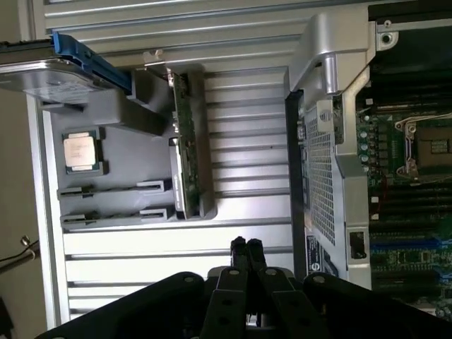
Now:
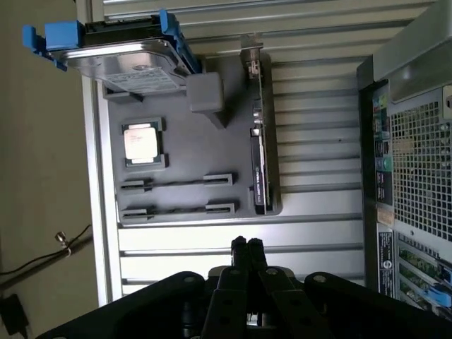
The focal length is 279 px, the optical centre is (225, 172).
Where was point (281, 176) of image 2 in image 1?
[215, 182]
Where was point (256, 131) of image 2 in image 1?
[175, 140]
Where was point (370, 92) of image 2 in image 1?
[295, 101]
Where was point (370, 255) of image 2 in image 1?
[299, 258]
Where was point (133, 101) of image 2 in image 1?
[72, 111]
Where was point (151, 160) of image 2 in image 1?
[90, 168]
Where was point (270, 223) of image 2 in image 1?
[204, 227]
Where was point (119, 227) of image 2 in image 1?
[64, 232]
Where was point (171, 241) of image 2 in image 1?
[114, 245]
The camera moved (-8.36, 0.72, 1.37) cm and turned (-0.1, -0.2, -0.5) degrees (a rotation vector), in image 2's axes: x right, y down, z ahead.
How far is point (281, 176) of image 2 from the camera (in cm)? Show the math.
In image 1: (215, 182)
Lens distortion: small
With the camera's turn undone = (215, 182) rotated by (0.1, 0.2, 0.5) degrees = (216, 181)
Parallax in x = 216 - 281 = -65 px
Pixels from centre = 216 - 225 = -9 px
Depth = (focal length * move right - pixels from centre * move ahead) / parallax = (279 * (-8.36) - (-9) * 1.37) / (-65) = (-2332.44 - (-12.33)) / (-65) = -2320.11 / (-65) = 35.7 cm
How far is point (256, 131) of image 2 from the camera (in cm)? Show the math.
In image 1: (175, 140)
Lens distortion: small
With the camera's turn undone = (175, 140) rotated by (0.1, 0.2, 0.5) degrees = (176, 139)
Parallax in x = 176 - 256 = -80 px
Pixels from centre = 176 - 225 = -49 px
Depth = (focal length * move right - pixels from centre * move ahead) / parallax = (279 * (-8.36) - (-49) * 1.37) / (-80) = (-2332.44 - (-67.13)) / (-80) = -2265.31 / (-80) = 28.3 cm
